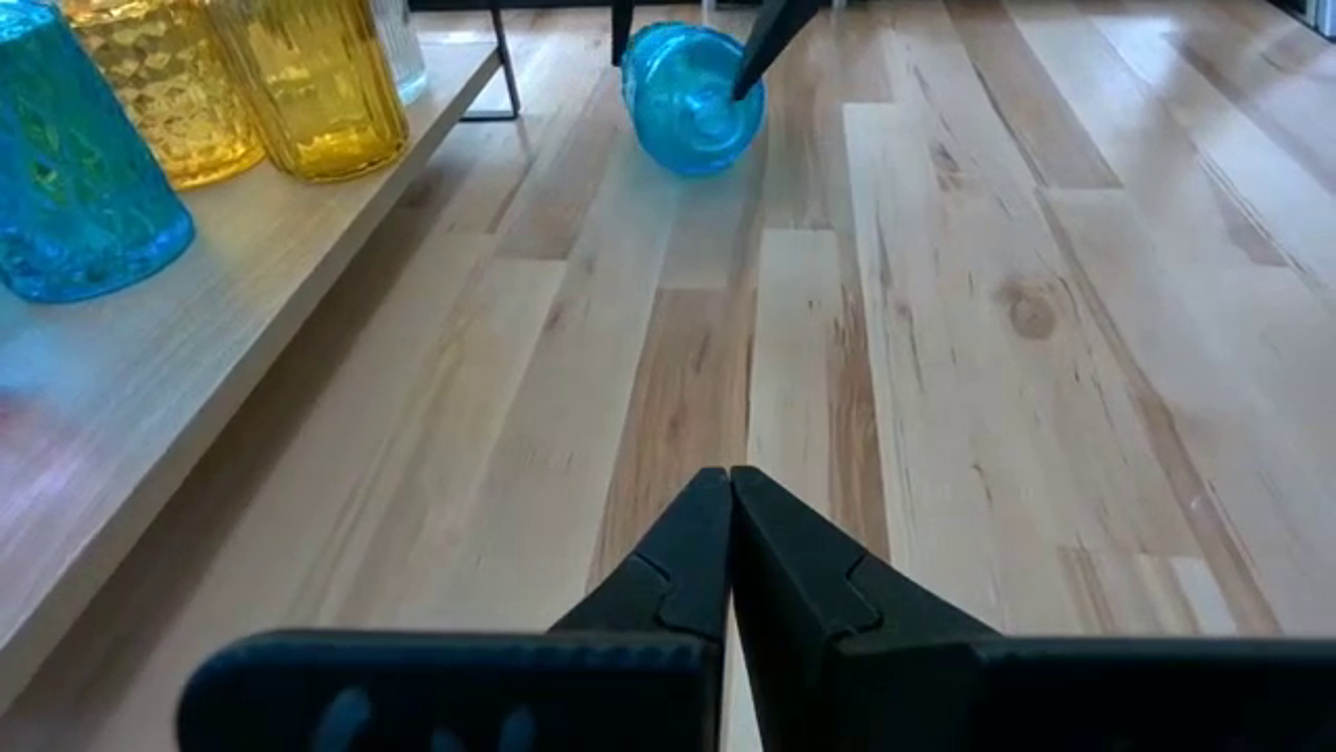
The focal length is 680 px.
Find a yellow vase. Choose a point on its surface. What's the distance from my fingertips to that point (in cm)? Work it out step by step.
Where the fingertips would meet: at (735, 501), depth ≈ 11.0 cm
Yellow vase: at (303, 55), depth ≈ 26.6 cm
Ahead = object depth − fingertip depth = 26.6 − 11.0 = 15.6 cm
Right of the fingertips ≈ -15.7 cm
Down from the fingertips ≈ -14.9 cm
Total distance = √(ahead² + right² + down²) = √(15.6² + (-15.7)² + (-14.9)²) = 26.7 cm
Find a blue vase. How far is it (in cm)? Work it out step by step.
Location: (698, 126)
Opposite edges: (625, 99), (762, 99)
Span in the image = 762 − 625 = 137 px
Actual span ≈ 6.6 cm
Distance from the camera = focal length × actual span / span in the image = 680 × 6.6 / 137 = 32.8 cm
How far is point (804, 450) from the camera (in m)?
0.23
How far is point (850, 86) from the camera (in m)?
0.44
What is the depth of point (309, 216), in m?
0.28
